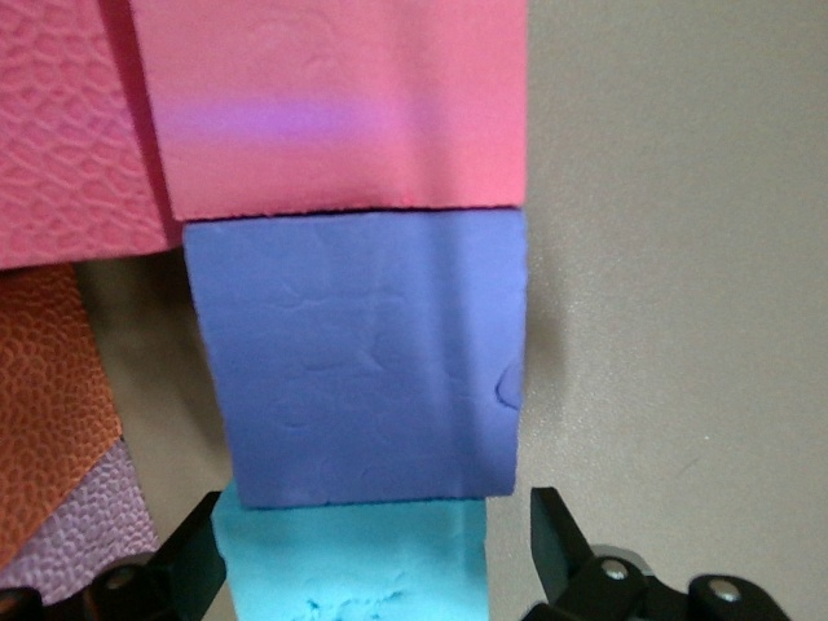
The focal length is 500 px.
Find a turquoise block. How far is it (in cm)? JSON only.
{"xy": [349, 562], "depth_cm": 10.8}
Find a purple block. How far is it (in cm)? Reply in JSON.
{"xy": [362, 356], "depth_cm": 9.4}
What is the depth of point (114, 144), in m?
0.083
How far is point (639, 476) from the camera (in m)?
0.170
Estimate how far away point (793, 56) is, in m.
0.131
